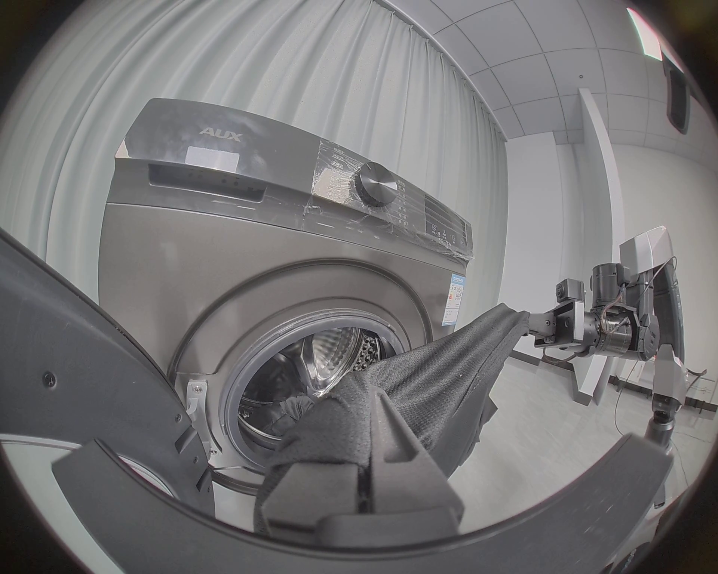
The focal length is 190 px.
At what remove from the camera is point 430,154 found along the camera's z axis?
104.4 centimetres

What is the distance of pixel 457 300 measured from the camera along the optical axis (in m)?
0.404

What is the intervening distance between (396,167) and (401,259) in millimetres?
876

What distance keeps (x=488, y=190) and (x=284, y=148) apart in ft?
6.944

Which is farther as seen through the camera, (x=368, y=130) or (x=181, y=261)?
(x=368, y=130)

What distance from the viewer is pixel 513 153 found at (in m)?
1.842

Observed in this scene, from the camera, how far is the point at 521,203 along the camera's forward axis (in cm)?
183.4

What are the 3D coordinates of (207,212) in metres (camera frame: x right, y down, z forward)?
(-0.142, -0.070, 0.148)

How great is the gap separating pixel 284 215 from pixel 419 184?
1078mm

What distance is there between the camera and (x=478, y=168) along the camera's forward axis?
1.425 metres

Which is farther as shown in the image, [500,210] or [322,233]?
[500,210]

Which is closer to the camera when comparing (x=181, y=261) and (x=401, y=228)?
(x=181, y=261)

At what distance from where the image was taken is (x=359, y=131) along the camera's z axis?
781mm

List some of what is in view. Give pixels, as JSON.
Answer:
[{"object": "garment", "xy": [441, 365]}]

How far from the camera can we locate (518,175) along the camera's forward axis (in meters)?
1.825

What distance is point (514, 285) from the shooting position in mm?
1911

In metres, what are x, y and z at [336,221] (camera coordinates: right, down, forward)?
(-0.026, -0.075, 0.219)

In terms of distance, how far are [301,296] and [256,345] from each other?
79mm
